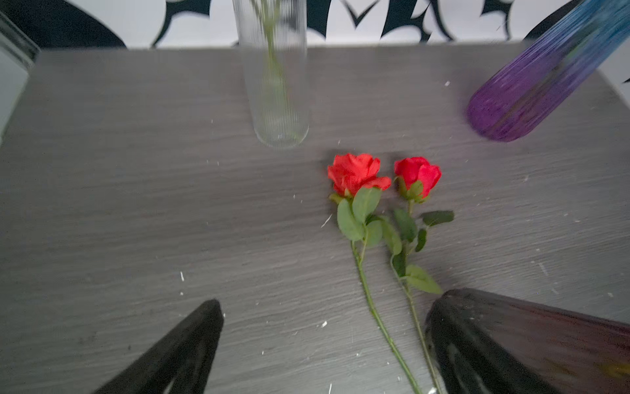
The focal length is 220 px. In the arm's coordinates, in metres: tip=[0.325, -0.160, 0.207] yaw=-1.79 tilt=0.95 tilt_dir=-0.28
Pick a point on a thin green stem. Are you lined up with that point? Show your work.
Thin green stem: pixel (357, 256)
Spot straight below the gripper: (305, 313)
Gap right in the image ≈ 0.067 m
Gap up in the image ≈ 0.062 m
Image right, in the arm's axes = (cos(yaw), sin(yaw)) = (cos(-1.79), sin(-1.79)) = (-0.217, -0.976)
Image up, in the arm's axes = (-sin(yaw), cos(yaw)) = (0.976, -0.217)
Move = gap right × image right + gap up × image up = 0.067 × (-0.217, -0.976) + 0.062 × (0.976, -0.217) = (0.046, -0.079) m
Goal = tip + move = (0.325, -0.160) + (0.046, -0.079) = (0.371, -0.239) m
Length of the move = √(0.046² + (-0.079)²) = 0.091 m
Lined up (within 0.02 m)? 0.091 ≥ 0.02, so no
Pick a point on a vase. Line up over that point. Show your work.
Vase: pixel (515, 100)
Spot straight below the gripper: (305, 313)
Gap right in the image ≈ 0.306 m
Gap up in the image ≈ 0.266 m
Image right, in the arm's axes = (cos(yaw), sin(yaw)) = (cos(-1.79), sin(-1.79)) = (-0.217, -0.976)
Image up, in the arm's axes = (-sin(yaw), cos(yaw)) = (0.976, -0.217)
Move = gap right × image right + gap up × image up = 0.306 × (-0.217, -0.976) + 0.266 × (0.976, -0.217) = (0.193, -0.356) m
Goal = tip + move = (0.325, -0.160) + (0.193, -0.356) = (0.518, -0.516) m
Length of the move = √(0.193² + (-0.356)²) = 0.405 m
Lined up to begin with (within 0.02 m)? 0.405 ≥ 0.02, so no
